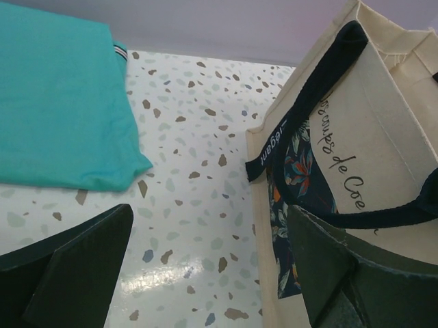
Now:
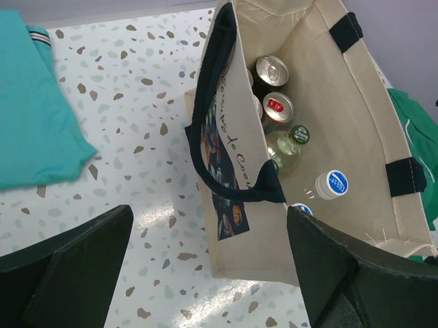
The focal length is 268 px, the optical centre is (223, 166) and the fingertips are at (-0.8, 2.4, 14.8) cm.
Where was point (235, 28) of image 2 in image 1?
[366, 39]
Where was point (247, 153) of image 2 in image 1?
[373, 172]
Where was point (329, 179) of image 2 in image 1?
out of view
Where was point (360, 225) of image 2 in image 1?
out of view
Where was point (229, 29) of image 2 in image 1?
[356, 41]
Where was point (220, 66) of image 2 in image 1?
[326, 86]
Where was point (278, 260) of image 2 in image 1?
out of view
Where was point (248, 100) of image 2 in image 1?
[394, 104]
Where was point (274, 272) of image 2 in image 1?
out of view
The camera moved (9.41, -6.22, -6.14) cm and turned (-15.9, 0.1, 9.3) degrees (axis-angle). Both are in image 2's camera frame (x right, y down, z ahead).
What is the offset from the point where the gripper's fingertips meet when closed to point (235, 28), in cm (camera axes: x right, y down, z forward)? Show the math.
Match in image 1: (366, 39)
Lens distortion: small
Corrected for the turn = (366, 39) rotated by (15.9, -0.1, -9.3) degrees = (362, -97)
Parallax in x = 362 - 235 = 127 px
Pixels from centre = 362 - 223 = 139 px
Depth = (focal length · move right - pixels from centre · move ahead) / parallax = (268 · 9.41 - 139 · (-6.14)) / 127 = (2521.88 - (-853.46)) / 127 = 3375.34 / 127 = 26.6 cm
Right of the camera ≈ 1.2 cm
Down from the camera ≈ -13.9 cm
From the fingertips = (right, down, depth) - fingertips = (1.2, -13.9, 26.6) - (-0.8, 2.4, 14.8) = (2.0, -16.3, 11.8) cm
Between the fingers? no
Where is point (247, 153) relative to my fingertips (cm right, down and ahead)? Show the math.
Match in image 1: (373, 172)
Lens distortion: small
Corrected for the turn = (373, 172) rotated by (15.9, -0.1, -9.3) degrees = (372, 71)
Parallax in x = 372 - 247 = 125 px
Pixels from centre = 372 - 223 = 149 px
Depth = (focal length · move right - pixels from centre · move ahead) / parallax = (268 · 9.41 - 149 · (-6.14)) / 125 = (2521.88 - (-914.86)) / 125 = 3436.74 / 125 = 27.5 cm
Right of the camera = (x - centre x) · depth / focal length = (247 - 223) · 27.5 / 268 = 2.5 cm
Down from the camera = (y - centre y) · depth / focal length = (153 - 166) · 27.5 / 268 = -1.3 cm
From the fingertips = (right, down, depth) - fingertips = (2.5, -1.3, 27.5) - (-0.8, 2.4, 14.8) = (3.3, -3.7, 12.7) cm
Between the fingers? no
